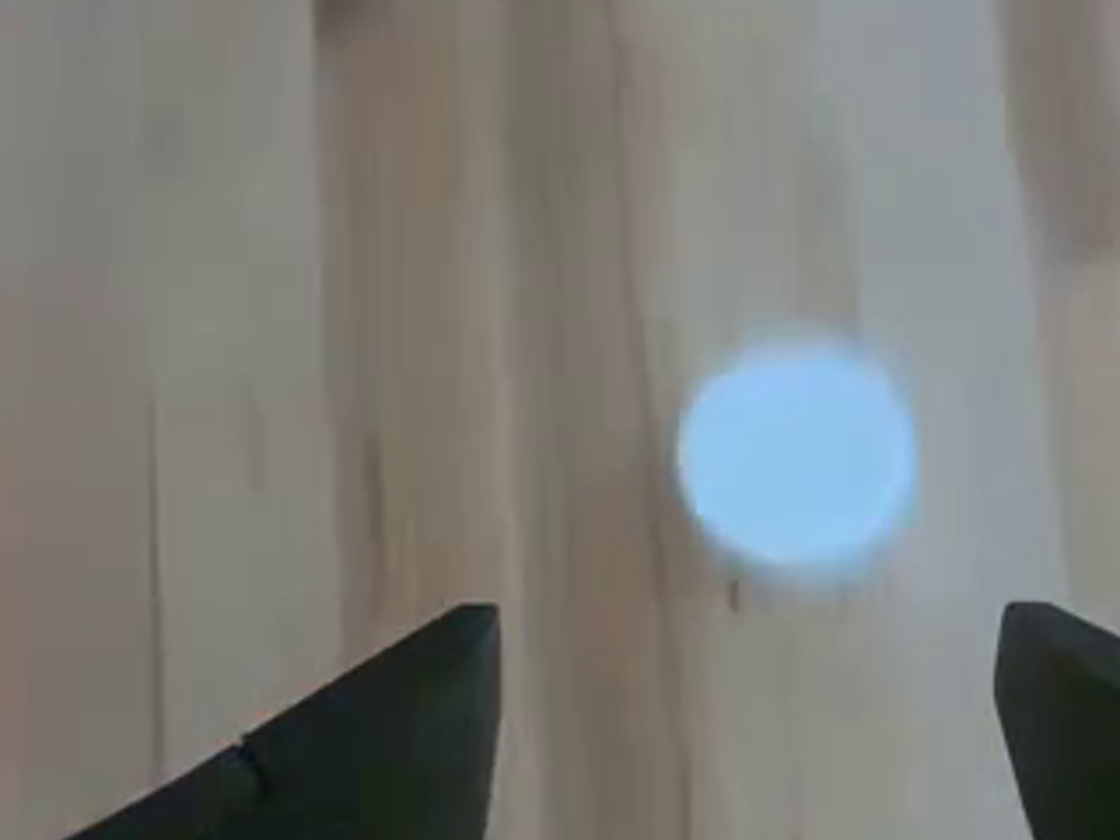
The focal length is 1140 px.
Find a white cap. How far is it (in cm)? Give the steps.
Position in the image: (796, 460)
Opposite edges: (796, 337), (796, 586)
Apparent size = 586 - 337 = 249 px
Real size ~ 4.6 cm
Distance from the camera = focal length * real size / apparent size = 1140 * 4.6 / 249 = 21.1 cm
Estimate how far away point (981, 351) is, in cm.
27.9
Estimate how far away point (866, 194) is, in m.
0.284
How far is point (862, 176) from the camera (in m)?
0.284
